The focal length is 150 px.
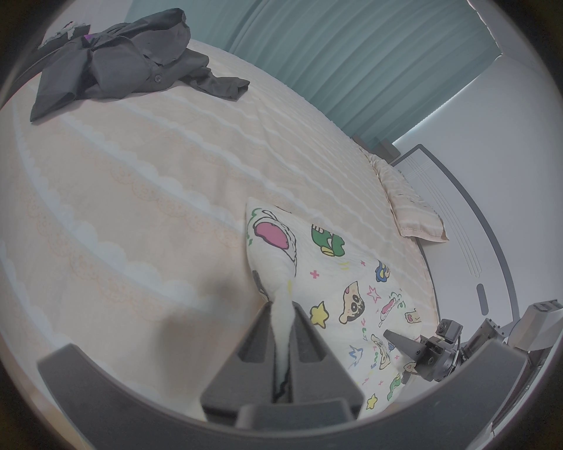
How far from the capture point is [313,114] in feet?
2.215

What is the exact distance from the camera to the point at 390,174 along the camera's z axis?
76.2cm

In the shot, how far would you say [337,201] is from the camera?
0.950ft

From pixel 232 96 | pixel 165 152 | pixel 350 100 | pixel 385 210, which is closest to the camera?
pixel 165 152

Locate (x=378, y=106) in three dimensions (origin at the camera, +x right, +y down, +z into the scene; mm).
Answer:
(923, -1111, 1034)

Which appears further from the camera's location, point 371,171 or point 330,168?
point 371,171

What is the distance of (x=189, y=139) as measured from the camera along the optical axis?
15.4cm

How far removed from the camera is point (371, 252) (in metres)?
0.284

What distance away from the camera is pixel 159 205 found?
10.6 centimetres

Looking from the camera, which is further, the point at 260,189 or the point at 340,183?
the point at 340,183

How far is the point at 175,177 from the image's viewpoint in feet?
0.410

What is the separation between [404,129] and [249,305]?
192.5cm

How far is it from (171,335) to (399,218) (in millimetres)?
804

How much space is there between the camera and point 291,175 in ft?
0.779

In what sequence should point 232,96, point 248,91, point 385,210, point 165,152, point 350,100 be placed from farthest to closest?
1. point 350,100
2. point 385,210
3. point 248,91
4. point 232,96
5. point 165,152

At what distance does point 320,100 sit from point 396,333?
1.590 meters

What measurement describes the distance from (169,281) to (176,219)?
50 mm

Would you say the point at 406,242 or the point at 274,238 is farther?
the point at 406,242

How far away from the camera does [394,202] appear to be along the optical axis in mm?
626

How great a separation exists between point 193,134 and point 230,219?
13.0 cm

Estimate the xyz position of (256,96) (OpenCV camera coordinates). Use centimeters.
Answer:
(-6.8, -36.3, 34.7)

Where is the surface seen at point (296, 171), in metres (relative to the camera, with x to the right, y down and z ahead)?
(0.028, -0.093, 0.253)

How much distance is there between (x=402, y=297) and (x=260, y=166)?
0.291 m
